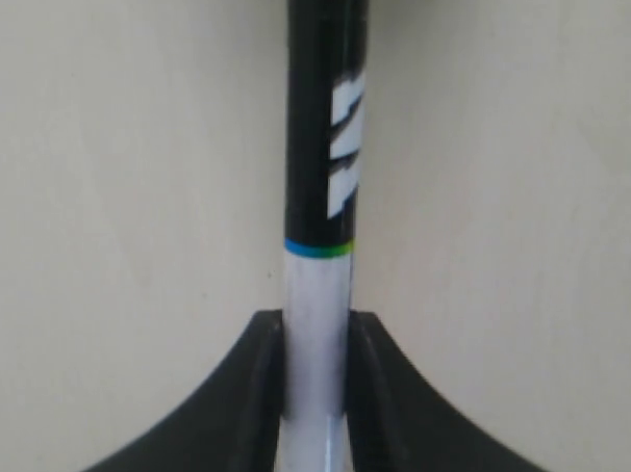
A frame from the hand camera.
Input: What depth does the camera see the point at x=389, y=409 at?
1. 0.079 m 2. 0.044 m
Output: 1
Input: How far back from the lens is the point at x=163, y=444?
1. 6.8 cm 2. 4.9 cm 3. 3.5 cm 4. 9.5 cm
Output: 1
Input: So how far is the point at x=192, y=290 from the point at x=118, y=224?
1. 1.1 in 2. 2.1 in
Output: 1
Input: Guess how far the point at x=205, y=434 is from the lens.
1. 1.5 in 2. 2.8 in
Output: 2
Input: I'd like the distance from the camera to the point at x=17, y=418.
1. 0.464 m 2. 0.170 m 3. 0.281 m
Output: 2
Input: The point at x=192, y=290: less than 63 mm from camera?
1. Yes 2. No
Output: 2
